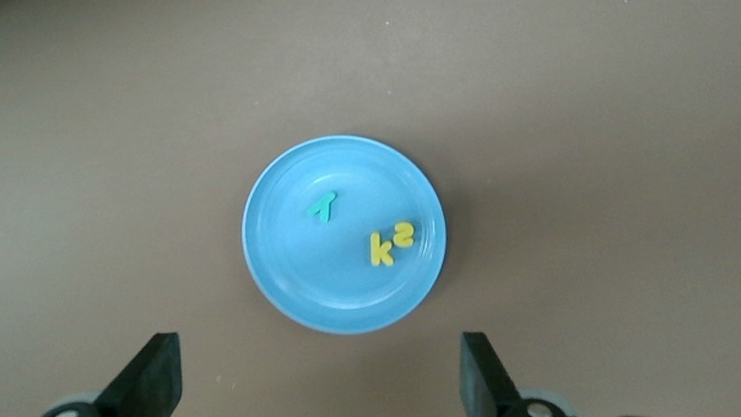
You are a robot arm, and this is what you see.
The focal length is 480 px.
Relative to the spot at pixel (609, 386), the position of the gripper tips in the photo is higher.
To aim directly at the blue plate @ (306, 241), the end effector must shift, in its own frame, down.
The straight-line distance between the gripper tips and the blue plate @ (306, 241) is 32.0 cm.
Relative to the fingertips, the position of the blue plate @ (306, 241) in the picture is higher.
